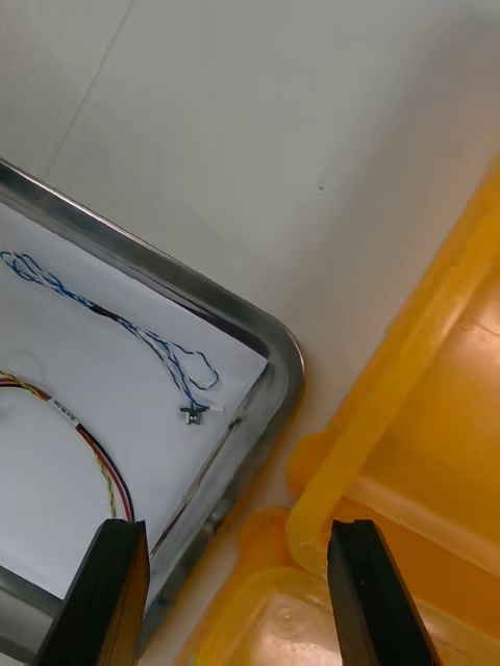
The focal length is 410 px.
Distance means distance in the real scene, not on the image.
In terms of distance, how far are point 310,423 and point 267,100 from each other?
7.51 inches

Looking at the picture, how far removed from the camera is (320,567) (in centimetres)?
19.8

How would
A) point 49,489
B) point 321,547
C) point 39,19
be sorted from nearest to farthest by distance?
point 321,547
point 39,19
point 49,489

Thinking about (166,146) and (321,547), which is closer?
(321,547)

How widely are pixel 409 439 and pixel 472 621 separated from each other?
95 mm

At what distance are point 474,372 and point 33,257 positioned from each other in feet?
0.897

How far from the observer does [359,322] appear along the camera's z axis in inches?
9.75

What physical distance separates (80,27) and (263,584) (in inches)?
12.16

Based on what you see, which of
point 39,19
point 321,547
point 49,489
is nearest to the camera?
point 321,547

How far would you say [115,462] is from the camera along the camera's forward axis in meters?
0.258

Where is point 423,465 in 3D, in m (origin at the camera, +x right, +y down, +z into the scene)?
(0.115, 0.084, 0.258)

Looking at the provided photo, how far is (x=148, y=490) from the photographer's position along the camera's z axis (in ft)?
0.856

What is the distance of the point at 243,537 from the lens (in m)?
0.264

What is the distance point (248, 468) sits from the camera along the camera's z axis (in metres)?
0.231

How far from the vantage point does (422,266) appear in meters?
0.243

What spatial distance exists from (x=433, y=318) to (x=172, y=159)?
0.164 m

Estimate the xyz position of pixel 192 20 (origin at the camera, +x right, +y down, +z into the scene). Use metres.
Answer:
(-0.027, -0.172, 0.224)

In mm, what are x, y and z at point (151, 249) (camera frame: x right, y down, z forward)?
(-45, -42, 209)

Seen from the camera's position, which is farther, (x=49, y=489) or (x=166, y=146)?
(x=49, y=489)

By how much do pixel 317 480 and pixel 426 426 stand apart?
103 mm

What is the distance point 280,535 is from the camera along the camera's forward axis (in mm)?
240

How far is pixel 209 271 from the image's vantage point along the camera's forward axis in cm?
24.3

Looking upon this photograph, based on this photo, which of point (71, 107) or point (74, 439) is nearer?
point (71, 107)
